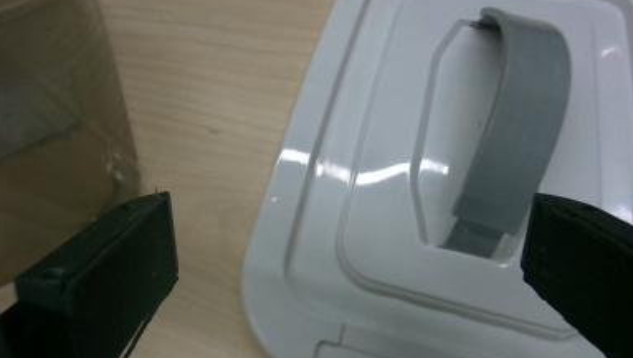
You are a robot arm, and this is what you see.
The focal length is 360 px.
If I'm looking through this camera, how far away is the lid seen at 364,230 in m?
The estimated depth of the lid seen at 364,230 from the camera is 0.158 m.
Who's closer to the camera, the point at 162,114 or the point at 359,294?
Between the point at 359,294 and the point at 162,114, the nearer to the camera turns out to be the point at 359,294.
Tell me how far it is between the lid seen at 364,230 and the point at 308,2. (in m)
The distance of the lid seen at 364,230 from the point at 308,2 is about 0.149 m.
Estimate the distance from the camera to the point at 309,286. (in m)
The estimated depth of the point at 309,286 from the camera is 0.150 m.
